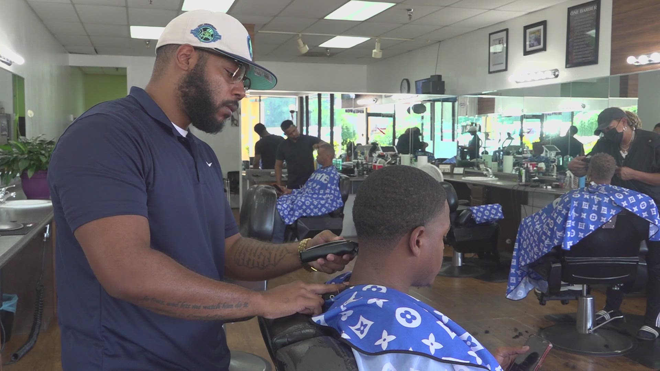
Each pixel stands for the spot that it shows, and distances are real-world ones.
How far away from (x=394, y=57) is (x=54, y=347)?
7285 mm

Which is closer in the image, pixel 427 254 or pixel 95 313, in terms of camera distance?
pixel 95 313

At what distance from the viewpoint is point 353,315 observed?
1.03 metres

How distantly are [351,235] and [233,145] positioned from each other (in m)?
3.89

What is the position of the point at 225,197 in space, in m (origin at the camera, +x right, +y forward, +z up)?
(-0.25, 1.34, -0.03)

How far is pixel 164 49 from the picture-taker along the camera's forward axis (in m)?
1.15

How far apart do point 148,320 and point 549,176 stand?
193 inches

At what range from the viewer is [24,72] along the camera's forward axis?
572 cm

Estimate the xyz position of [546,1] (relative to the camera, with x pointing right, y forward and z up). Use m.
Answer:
(2.20, 5.60, 1.86)

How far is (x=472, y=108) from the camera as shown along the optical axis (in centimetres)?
702

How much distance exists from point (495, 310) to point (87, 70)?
32.8 ft

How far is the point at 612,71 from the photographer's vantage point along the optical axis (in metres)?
5.00

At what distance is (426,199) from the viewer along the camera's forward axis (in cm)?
119

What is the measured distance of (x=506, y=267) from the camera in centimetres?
524

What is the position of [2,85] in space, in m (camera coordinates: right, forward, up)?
(-2.77, 4.67, 0.85)

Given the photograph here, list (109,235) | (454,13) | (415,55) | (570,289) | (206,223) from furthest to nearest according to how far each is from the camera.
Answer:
(415,55) > (454,13) > (570,289) > (206,223) > (109,235)

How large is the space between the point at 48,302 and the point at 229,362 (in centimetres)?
294

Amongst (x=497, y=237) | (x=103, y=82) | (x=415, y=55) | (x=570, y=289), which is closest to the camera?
(x=570, y=289)

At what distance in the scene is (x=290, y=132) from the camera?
6.55 metres

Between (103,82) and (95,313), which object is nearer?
(95,313)

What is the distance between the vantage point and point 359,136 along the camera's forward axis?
767cm

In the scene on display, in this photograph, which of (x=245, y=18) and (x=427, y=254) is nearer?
(x=427, y=254)

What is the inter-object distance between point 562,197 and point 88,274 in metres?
3.07
